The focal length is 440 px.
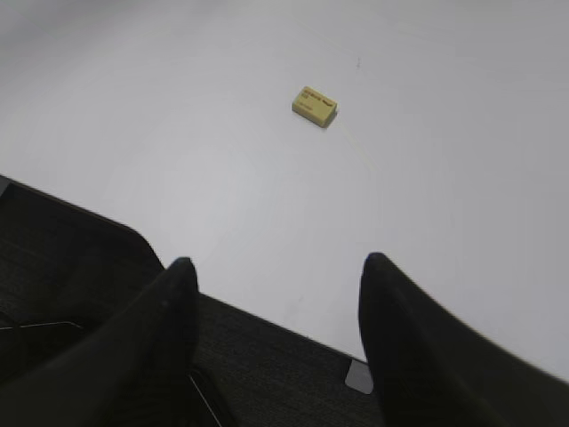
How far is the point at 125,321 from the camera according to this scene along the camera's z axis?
85mm

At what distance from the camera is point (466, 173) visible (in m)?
0.352

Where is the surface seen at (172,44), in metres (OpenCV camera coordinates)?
(-0.102, -0.136, 0.391)

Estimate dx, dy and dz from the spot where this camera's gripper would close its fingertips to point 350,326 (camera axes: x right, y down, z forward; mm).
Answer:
(46, 65, 184)

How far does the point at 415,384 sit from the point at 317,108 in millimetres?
296

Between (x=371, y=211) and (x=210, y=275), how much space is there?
0.131m

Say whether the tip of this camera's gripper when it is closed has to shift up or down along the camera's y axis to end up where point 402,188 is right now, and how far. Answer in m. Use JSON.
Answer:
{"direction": "up", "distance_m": 0.033}

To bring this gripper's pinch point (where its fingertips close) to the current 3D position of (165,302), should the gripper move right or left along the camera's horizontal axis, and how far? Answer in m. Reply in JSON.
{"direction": "left", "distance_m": 0.024}

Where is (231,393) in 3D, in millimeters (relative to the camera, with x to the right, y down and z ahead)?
(-119, 426, 952)

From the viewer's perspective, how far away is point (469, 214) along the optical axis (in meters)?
0.338

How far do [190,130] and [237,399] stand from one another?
768 mm

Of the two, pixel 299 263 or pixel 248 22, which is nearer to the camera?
pixel 299 263

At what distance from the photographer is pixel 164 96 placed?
37.1cm

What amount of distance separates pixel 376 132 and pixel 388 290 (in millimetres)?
281

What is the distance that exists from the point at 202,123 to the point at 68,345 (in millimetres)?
658

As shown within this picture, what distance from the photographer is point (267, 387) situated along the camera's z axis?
958mm

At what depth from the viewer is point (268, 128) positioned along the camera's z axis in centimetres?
36.2

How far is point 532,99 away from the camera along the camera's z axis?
38.0 cm

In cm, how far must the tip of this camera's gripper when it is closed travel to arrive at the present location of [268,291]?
19.6

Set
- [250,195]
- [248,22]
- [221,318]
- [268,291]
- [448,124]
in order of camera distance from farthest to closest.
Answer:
[221,318], [248,22], [448,124], [250,195], [268,291]

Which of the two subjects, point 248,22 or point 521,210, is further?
point 248,22

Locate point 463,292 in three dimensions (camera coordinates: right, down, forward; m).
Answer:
(0.127, 0.068, 0.316)

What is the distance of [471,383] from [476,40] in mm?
406

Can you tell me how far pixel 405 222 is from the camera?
334mm

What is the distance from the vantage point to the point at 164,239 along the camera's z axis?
1.064ft

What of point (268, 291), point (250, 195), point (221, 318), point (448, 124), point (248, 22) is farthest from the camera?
point (221, 318)
